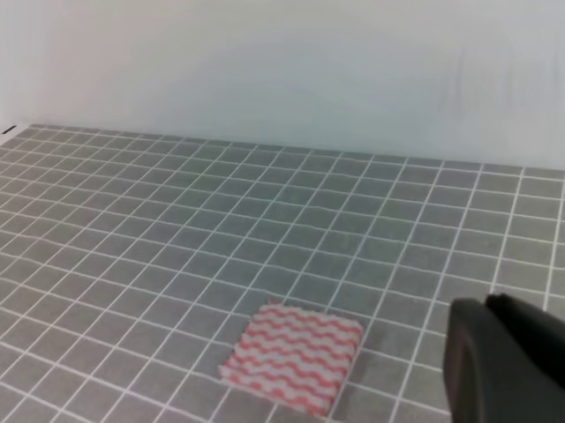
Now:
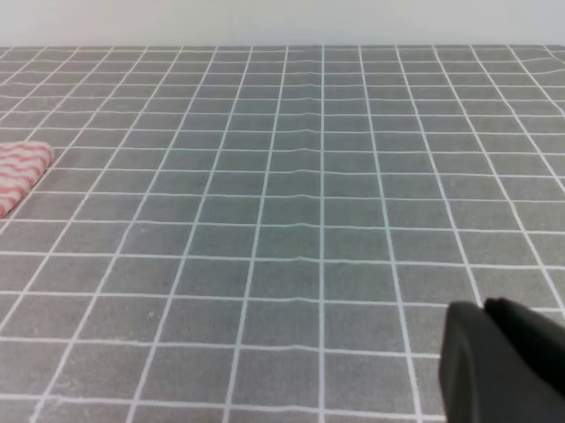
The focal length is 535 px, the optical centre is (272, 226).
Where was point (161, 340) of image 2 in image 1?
out of view
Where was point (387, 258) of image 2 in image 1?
out of view
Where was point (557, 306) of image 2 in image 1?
out of view
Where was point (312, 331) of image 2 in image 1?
out of view
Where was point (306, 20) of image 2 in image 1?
out of view
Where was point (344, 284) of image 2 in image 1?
out of view
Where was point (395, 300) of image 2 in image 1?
out of view
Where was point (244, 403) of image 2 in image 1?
out of view
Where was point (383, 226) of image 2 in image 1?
out of view
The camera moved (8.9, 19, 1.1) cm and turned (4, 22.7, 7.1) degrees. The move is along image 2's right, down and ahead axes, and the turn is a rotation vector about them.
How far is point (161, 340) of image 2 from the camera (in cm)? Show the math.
In image 1: out of view, so can't triangulate
Depth ≈ 29.9 cm
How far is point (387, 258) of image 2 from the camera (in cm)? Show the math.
In image 1: out of view, so can't triangulate
Depth ≈ 35.2 cm
